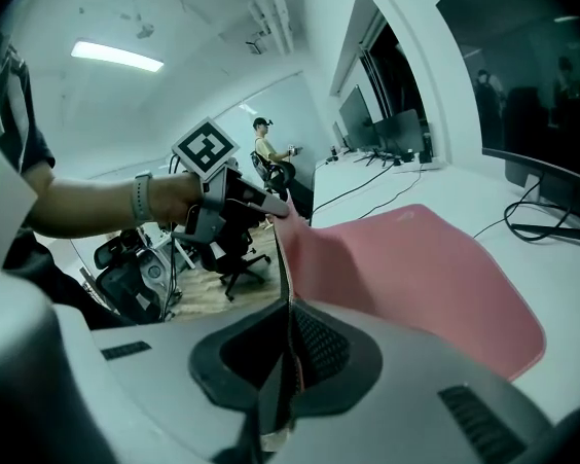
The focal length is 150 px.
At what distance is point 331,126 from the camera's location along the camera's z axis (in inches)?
91.52

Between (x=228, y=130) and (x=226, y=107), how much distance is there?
0.446 metres

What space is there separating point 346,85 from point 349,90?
10.5 centimetres

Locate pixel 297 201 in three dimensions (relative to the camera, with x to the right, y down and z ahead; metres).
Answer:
(0.048, -0.193, 0.950)

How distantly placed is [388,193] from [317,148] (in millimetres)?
2489

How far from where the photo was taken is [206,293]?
1723mm

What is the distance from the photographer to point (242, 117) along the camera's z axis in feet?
7.872

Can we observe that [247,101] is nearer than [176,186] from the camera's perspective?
No

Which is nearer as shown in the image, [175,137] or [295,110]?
[295,110]

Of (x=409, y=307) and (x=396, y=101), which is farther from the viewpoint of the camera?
(x=396, y=101)

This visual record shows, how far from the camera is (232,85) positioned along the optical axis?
6.842 feet

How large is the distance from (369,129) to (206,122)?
0.915m

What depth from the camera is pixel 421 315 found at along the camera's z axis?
148mm

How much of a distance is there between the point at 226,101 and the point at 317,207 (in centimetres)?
312.7

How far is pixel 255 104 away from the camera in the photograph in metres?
2.266

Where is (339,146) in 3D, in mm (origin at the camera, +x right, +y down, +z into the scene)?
(817, -1392, 2258)

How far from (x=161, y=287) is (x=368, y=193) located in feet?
7.949

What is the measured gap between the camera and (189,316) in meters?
1.445

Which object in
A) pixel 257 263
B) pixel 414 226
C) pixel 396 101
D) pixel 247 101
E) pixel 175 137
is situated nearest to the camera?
pixel 414 226

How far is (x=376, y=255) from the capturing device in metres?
0.262

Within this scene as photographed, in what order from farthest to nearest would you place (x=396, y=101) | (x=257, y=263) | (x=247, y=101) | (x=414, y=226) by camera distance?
(x=247, y=101)
(x=257, y=263)
(x=396, y=101)
(x=414, y=226)

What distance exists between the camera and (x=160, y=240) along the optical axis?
2.218m

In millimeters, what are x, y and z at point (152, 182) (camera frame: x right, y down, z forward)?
(-176, -61, 155)
